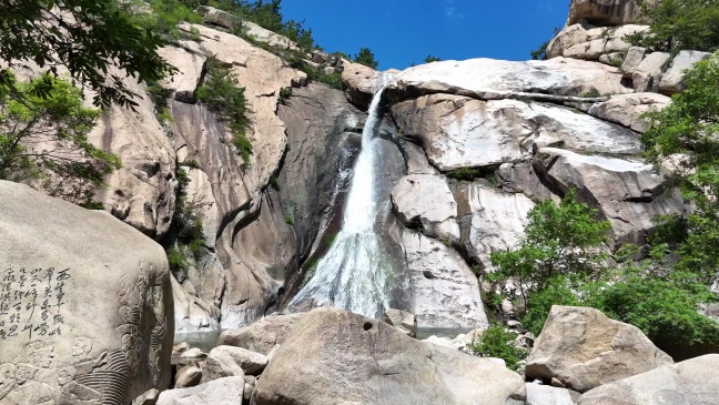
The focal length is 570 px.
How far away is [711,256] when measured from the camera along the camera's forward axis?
487 inches

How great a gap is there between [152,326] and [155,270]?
0.60 m

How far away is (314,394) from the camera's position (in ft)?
18.6

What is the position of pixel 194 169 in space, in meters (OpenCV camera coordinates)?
(-5.98, -1.21, 20.78)

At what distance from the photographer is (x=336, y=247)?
21.8 m

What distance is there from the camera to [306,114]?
2785 cm

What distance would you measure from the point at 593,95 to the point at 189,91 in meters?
18.5

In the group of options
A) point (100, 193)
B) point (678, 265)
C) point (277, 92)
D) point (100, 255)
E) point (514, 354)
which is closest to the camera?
point (100, 255)

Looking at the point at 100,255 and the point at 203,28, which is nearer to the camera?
the point at 100,255

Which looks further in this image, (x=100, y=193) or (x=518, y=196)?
(x=518, y=196)

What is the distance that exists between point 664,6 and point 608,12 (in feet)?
15.9

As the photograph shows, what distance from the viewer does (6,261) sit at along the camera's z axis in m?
5.27

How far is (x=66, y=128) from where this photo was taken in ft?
46.6

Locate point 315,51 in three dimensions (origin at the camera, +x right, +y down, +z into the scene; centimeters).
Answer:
(-272, -940, 3544)

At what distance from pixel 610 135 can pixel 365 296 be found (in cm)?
1269

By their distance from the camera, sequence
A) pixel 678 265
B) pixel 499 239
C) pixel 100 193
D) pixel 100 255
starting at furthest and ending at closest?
1. pixel 499 239
2. pixel 100 193
3. pixel 678 265
4. pixel 100 255

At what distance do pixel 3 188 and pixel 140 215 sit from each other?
11090 millimetres

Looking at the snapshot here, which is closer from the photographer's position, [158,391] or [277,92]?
[158,391]

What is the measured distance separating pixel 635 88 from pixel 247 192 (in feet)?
63.7

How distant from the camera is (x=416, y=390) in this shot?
20.2ft

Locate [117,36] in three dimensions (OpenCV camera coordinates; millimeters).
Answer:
(-1816, -1248, 4285)

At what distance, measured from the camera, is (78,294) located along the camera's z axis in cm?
534

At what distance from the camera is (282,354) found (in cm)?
615
